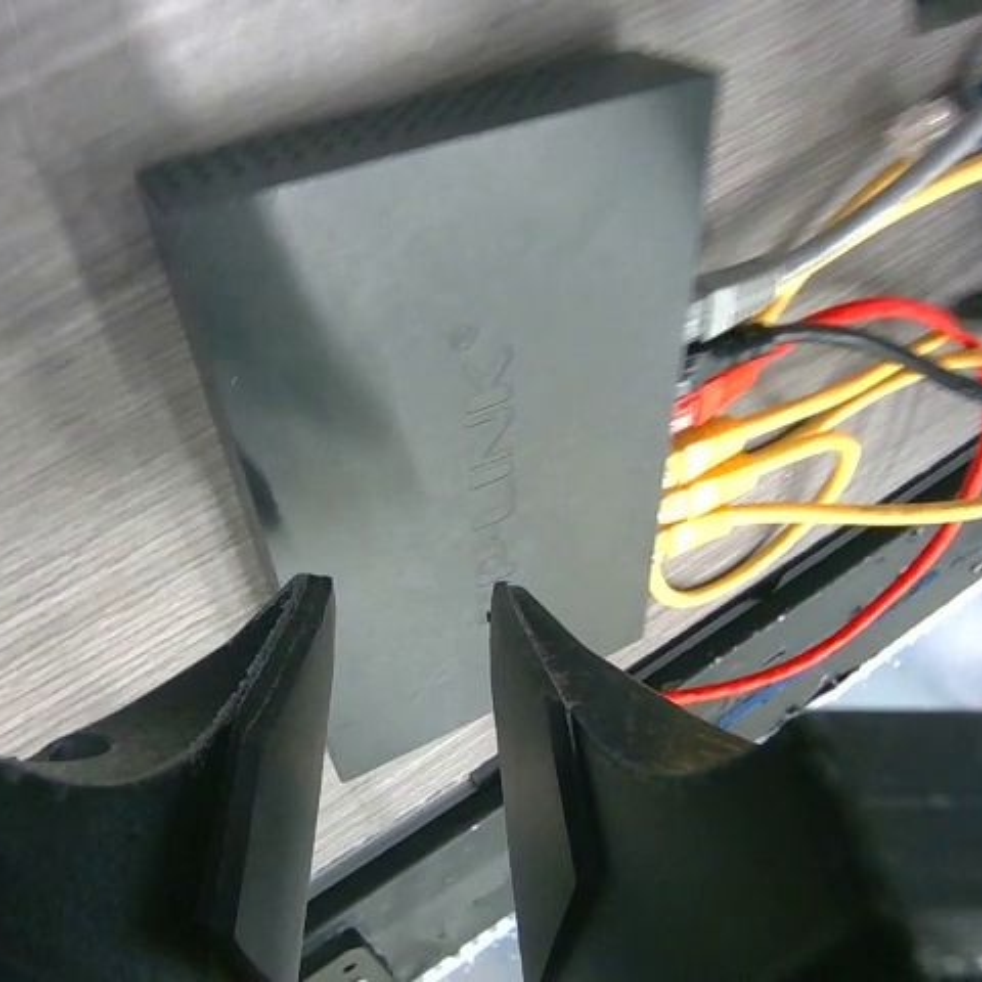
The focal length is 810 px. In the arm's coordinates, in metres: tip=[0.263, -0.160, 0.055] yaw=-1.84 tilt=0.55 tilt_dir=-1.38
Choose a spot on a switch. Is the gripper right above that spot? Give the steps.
Switch: pixel (447, 348)
Going straight down, the gripper lands at: (361, 531)
Gap right in the picture ≈ 0.018 m
Gap up in the picture ≈ 0.037 m
Picture right, in the arm's axes = (cos(yaw), sin(yaw)) = (cos(-1.84), sin(-1.84)) = (-0.266, -0.964)
Picture up, in the arm's axes = (-sin(yaw), cos(yaw)) = (0.964, -0.266)
Move = gap right × picture right + gap up × picture up = 0.018 × (-0.266, -0.964) + 0.037 × (0.964, -0.266) = (0.031, -0.027) m
Target = tip + move = (0.263, -0.160) + (0.031, -0.027) = (0.294, -0.187) m
Length of the move = √(0.031² + (-0.027)²) = 0.041 m
Lined up (within 0.02 m)? 0.041 ≥ 0.02, so no
